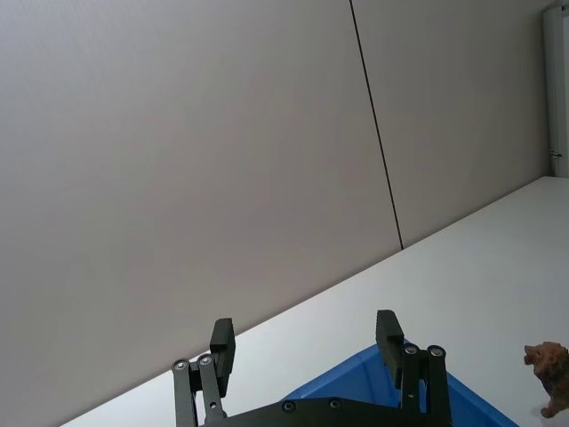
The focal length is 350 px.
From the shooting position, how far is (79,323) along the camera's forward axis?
49.2cm

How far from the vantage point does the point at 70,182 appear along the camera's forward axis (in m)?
0.461

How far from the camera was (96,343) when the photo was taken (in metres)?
0.506

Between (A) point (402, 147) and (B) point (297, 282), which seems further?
(A) point (402, 147)

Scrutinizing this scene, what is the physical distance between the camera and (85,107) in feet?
1.486

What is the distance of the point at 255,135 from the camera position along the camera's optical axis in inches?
21.68

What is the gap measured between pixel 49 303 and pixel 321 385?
1.252 ft

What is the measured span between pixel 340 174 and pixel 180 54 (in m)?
0.322

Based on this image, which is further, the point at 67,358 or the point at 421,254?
the point at 421,254

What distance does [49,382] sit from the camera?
489 mm

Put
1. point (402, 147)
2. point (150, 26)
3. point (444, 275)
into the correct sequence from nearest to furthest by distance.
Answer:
point (150, 26), point (444, 275), point (402, 147)

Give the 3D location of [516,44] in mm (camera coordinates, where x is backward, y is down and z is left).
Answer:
(-719, -341, -477)

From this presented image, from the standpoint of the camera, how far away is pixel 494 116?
29.10 inches

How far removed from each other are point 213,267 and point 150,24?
1.179 ft

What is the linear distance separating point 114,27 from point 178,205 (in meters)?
0.250

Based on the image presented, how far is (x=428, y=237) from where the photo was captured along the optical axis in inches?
27.15

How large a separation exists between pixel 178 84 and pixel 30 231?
276 mm

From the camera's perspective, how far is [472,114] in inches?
28.14

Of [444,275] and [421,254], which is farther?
[421,254]

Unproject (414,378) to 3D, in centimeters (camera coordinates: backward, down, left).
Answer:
(-14.4, 7.0, -5.3)

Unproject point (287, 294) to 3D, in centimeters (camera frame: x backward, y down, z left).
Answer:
(-62.2, 15.2, -0.3)

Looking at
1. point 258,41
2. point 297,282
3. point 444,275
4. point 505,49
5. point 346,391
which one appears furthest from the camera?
point 505,49

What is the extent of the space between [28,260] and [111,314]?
0.432 feet
